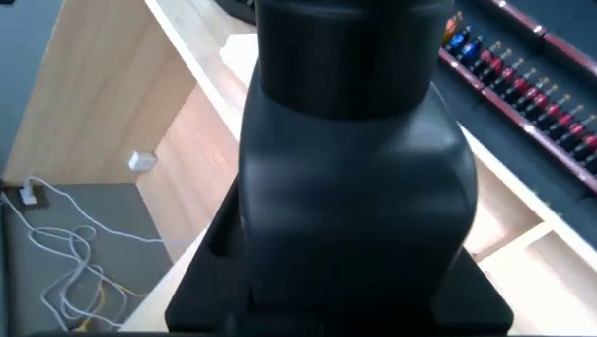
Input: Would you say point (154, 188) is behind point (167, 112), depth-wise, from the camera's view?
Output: yes
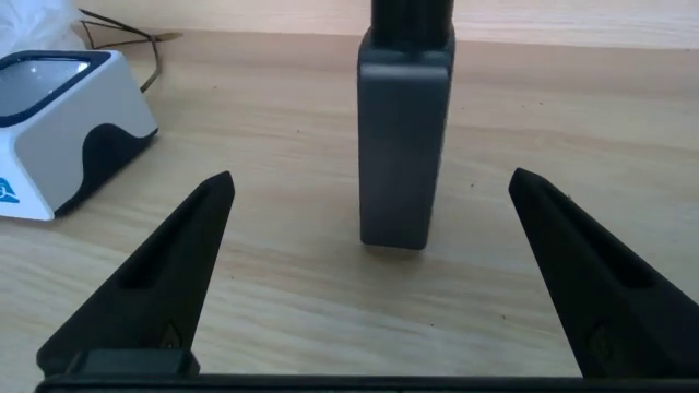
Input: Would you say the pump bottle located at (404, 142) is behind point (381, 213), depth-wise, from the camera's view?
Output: no
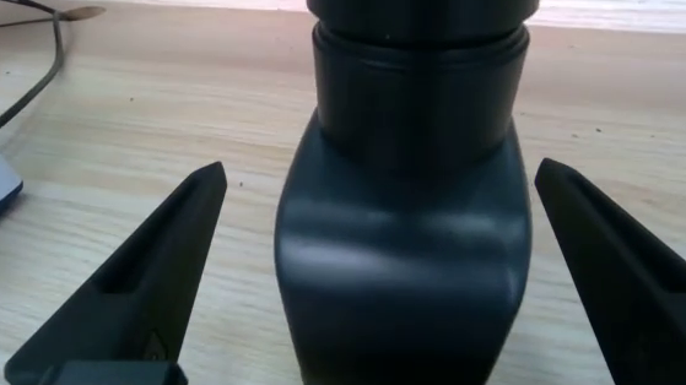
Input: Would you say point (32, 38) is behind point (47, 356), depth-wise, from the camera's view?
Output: yes
